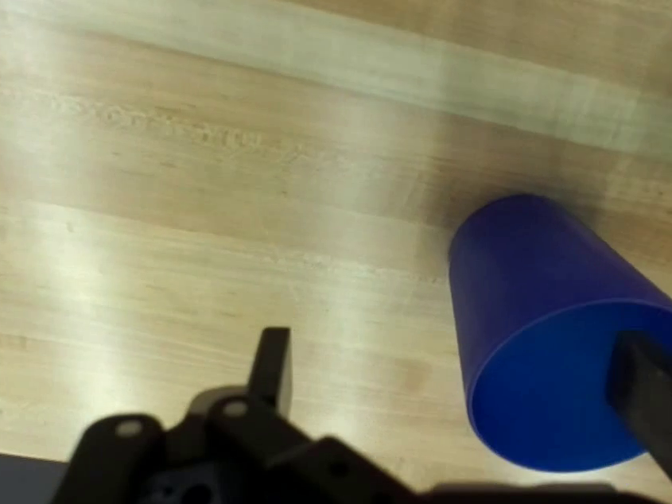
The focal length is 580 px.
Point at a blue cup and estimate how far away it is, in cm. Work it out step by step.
Position in the image: (522, 262)
Edge pixels: (475, 432), (624, 259)
Apparent size = sqrt((624 - 475)**2 + (432 - 259)**2) = 228 px
True size ~ 8.1 cm
Depth = focal length * true size / apparent size = 580 * 8.1 / 228 = 20.6 cm
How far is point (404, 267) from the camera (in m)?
0.283
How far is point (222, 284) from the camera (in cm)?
28.6
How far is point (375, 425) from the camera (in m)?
0.343
